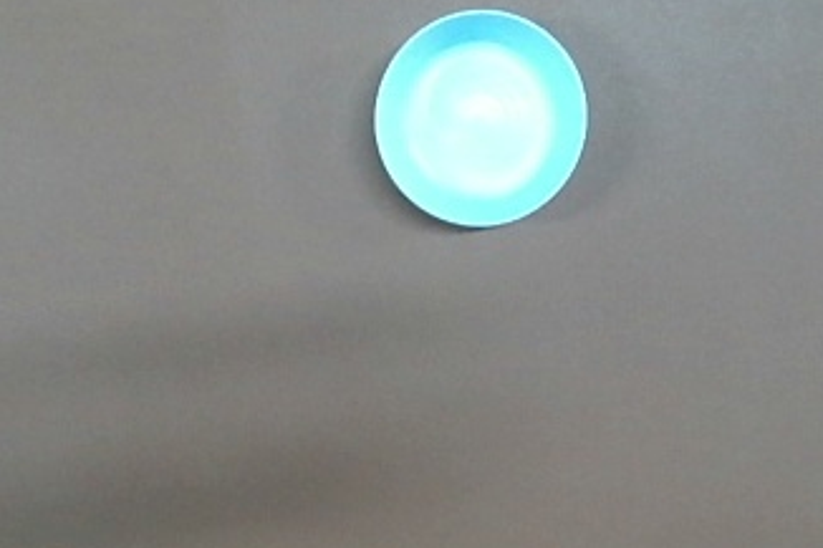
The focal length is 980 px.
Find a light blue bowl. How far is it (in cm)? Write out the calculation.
Position in the image: (480, 99)
Edges: (480, 11), (480, 226)
Size in the image = 226 - 11 = 215 px
Physical size ≈ 12.3 cm
Depth = focal length · physical size / size in the image = 980 · 12.3 / 215 = 56.1 cm
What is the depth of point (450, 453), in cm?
63.3
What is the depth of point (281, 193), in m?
0.607
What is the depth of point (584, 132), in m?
0.564
